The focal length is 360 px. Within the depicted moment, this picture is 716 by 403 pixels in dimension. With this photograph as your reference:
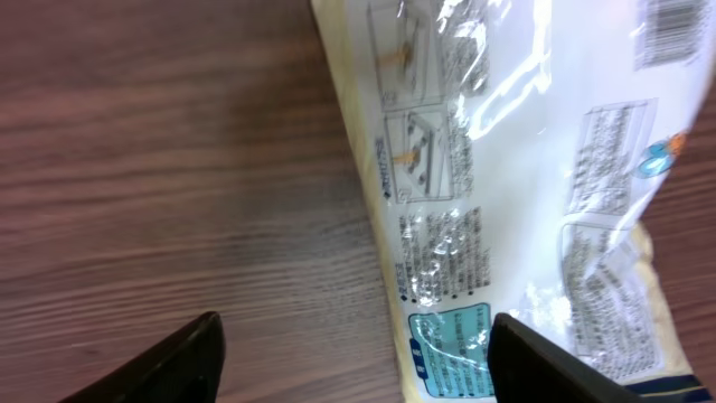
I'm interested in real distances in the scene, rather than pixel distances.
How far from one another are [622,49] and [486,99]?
41 mm

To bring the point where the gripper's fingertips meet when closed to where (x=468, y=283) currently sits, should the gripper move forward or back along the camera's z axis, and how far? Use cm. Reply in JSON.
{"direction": "forward", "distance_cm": 4.3}

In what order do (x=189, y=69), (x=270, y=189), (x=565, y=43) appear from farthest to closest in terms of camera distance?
(x=270, y=189) → (x=189, y=69) → (x=565, y=43)

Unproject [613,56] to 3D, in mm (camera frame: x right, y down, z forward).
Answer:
(77, -43, 107)

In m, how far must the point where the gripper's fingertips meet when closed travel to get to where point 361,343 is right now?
0.103

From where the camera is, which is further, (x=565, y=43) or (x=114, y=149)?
(x=114, y=149)

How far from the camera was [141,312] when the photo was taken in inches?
6.82

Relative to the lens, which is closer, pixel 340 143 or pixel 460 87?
pixel 460 87

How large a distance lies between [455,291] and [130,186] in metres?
0.136

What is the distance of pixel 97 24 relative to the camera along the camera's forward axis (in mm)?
121

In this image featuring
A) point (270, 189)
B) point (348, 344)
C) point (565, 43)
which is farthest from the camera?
point (348, 344)

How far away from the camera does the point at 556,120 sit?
0.116m

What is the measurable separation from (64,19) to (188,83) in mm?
42

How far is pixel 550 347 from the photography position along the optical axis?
7.3cm

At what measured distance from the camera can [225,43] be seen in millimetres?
126

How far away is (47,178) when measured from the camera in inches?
5.61

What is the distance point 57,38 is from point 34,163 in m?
0.050

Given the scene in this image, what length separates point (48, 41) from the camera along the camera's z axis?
0.123 m

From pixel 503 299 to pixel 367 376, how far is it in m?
0.097

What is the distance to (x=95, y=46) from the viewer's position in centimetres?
12.4

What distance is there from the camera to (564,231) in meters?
0.135

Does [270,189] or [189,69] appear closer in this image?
[189,69]

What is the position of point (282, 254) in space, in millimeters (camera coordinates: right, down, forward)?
(-33, 25, 164)

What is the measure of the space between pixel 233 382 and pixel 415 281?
127 millimetres

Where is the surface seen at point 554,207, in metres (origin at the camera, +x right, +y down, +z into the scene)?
(0.071, 0.003, 0.129)

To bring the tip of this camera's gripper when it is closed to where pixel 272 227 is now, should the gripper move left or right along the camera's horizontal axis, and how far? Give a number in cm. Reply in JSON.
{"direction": "left", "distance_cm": 3.6}

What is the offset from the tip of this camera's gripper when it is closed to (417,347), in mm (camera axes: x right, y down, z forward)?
(27, 28, 60)
